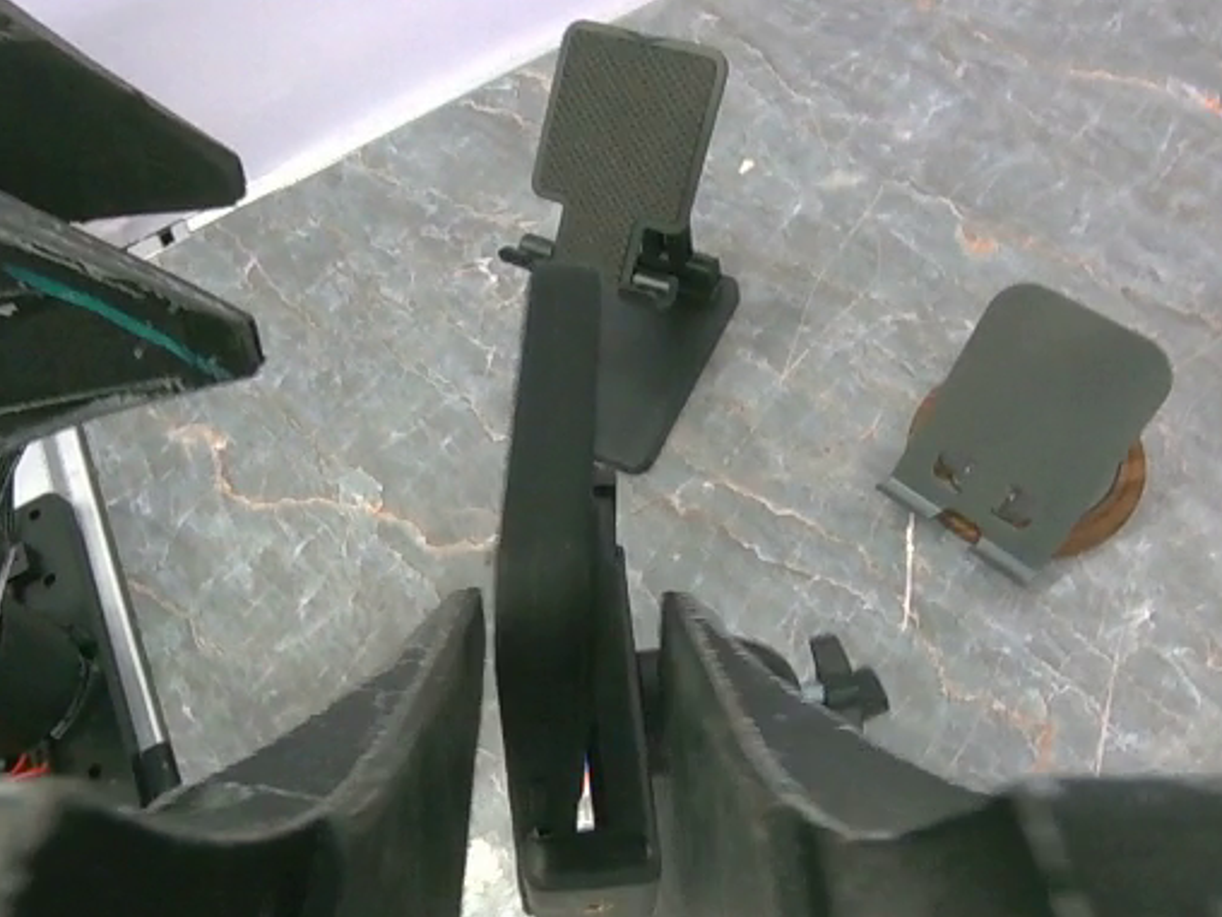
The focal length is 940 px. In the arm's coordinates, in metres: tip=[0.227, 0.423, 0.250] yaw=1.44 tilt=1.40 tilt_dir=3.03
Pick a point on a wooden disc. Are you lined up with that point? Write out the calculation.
Wooden disc: pixel (1110, 513)
Where the gripper would land if lowered vertically: (573, 617)
Gap right in the image ≈ 0.183 m
Gap up in the image ≈ 0.120 m
Image right, in the arm's axes = (cos(yaw), sin(yaw)) = (cos(1.44), sin(1.44)) = (0.130, 0.991)
Image up, in the arm's axes = (-sin(yaw), cos(yaw)) = (-0.991, 0.130)
Move = gap right · image right + gap up · image up = 0.183 · (0.130, 0.991) + 0.120 · (-0.991, 0.130) = (-0.095, 0.197) m
Target = tip + move = (0.227, 0.423) + (-0.095, 0.197) = (0.132, 0.620) m
Distance to move = √((-0.095)² + 0.197²) = 0.219 m
Lined up (within 0.02 m)? 0.219 ≥ 0.02, so no
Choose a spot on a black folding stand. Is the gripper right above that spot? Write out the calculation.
Black folding stand: pixel (633, 99)
Where the gripper would land if lowered vertically: (573, 617)
Gap right in the image ≈ 0.009 m
Gap up in the image ≈ 0.247 m
Image right, in the arm's axes = (cos(yaw), sin(yaw)) = (cos(1.44), sin(1.44)) = (0.130, 0.991)
Image up, in the arm's axes = (-sin(yaw), cos(yaw)) = (-0.991, 0.130)
Move = gap right · image right + gap up · image up = 0.009 · (0.130, 0.991) + 0.247 · (-0.991, 0.130) = (-0.244, 0.041) m
Target = tip + move = (0.227, 0.423) + (-0.244, 0.041) = (-0.017, 0.464) m
Distance to move = √((-0.244)² + 0.041²) = 0.247 m
Lined up (within 0.02 m)? 0.247 ≥ 0.02, so no
